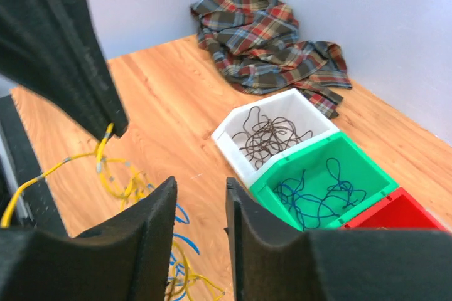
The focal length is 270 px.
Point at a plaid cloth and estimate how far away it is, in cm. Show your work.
Location: (265, 62)
Edges: (199, 28), (346, 71)
Span in the image = √((346 − 199)² + (71 − 28)²) = 153 px
Actual span ≈ 39.5 cm
Distance from the camera = focal length × actual span ÷ span in the image = 270 × 39.5 ÷ 153 = 69.7 cm
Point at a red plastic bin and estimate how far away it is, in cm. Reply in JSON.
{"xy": [397, 212], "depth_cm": 39.9}
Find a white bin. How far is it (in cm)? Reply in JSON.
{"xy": [288, 105], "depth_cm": 51.4}
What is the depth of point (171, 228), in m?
0.120
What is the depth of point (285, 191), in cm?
45.4
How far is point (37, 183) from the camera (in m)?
0.441
